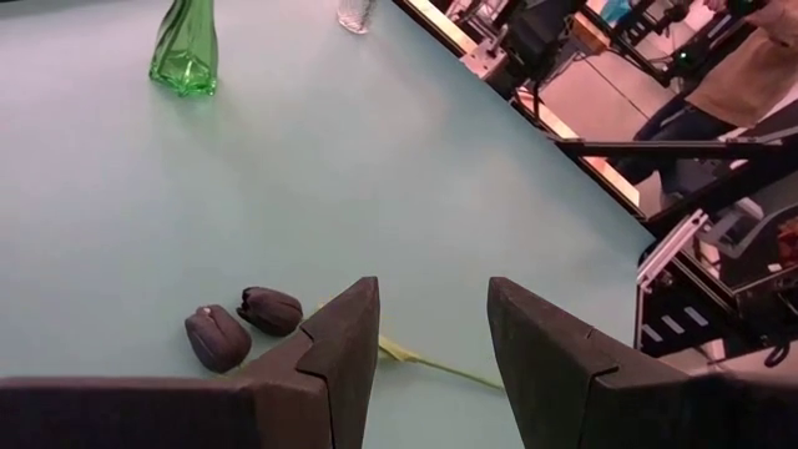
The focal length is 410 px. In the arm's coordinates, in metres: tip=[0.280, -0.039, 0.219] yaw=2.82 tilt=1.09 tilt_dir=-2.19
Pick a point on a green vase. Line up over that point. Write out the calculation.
Green vase: at (183, 67)
Spot straight below the gripper: (249, 442)
Gap right in the image ≈ -0.138 m
Gap up in the image ≈ 0.300 m
Image right, in the arm's axes = (cos(yaw), sin(yaw)) = (cos(2.82), sin(2.82)) = (-0.949, 0.316)
Image up, in the arm's axes = (-sin(yaw), cos(yaw)) = (-0.316, -0.949)
Move = gap right · image right + gap up · image up = -0.138 · (-0.949, 0.316) + 0.300 · (-0.316, -0.949) = (0.036, -0.328) m
Goal = tip + move = (0.280, -0.039) + (0.036, -0.328) = (0.316, -0.367) m
Length of the move = √(0.036² + (-0.328)²) = 0.330 m
Lined up before the move (within 0.02 m)? 0.330 ≥ 0.02, so no
